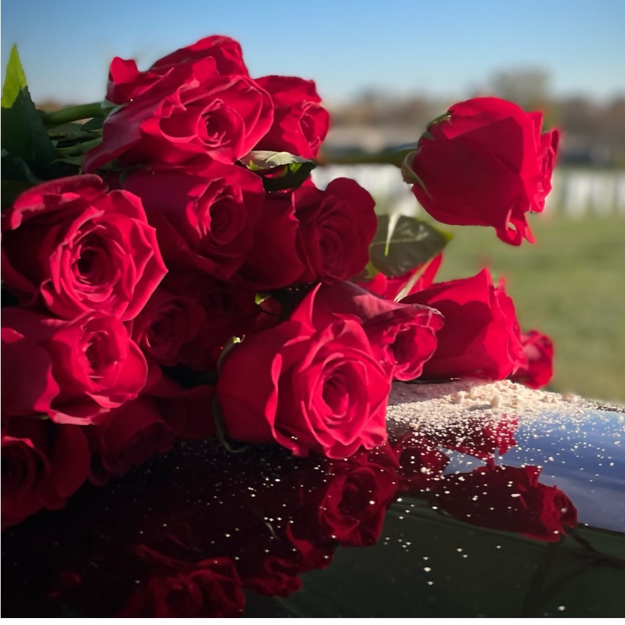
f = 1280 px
depth from camera for the spot at pixel (x=101, y=302)
(in cm) Answer in a sentence.
It's roughly 68.0 cm from the lens.
Are the camera and the bouquet of red roses less than 40 cm apart? Yes or no?
no
Give the depth of the spot at pixel (x=15, y=364) relative to the camera. (in cm) Tell me briefly.
67.4 cm, roughly.
what depth is the spot at pixel (x=26, y=129) at
(in cm) Tell me briefly.
70.0 cm.
